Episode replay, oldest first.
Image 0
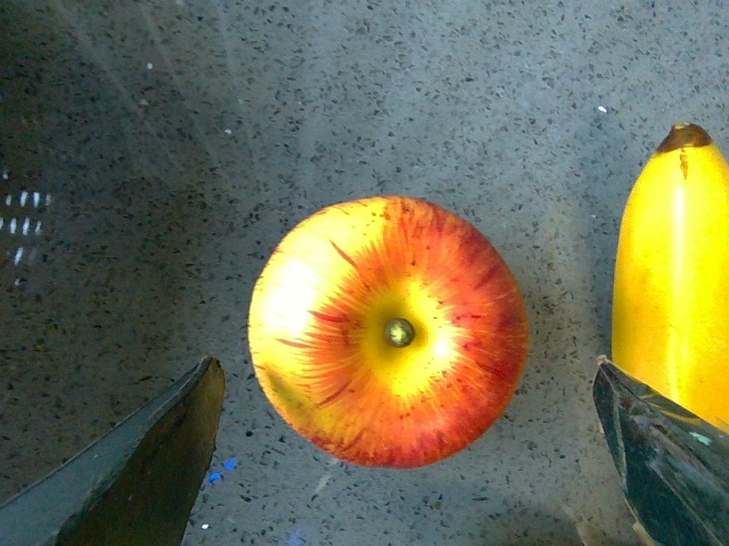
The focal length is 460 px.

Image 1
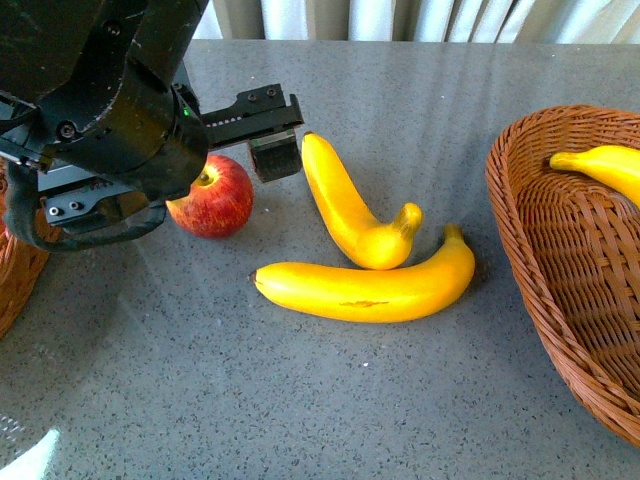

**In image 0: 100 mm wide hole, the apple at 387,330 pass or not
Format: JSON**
{"estimate": true}

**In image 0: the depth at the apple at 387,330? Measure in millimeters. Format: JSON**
{"estimate_mm": 106}

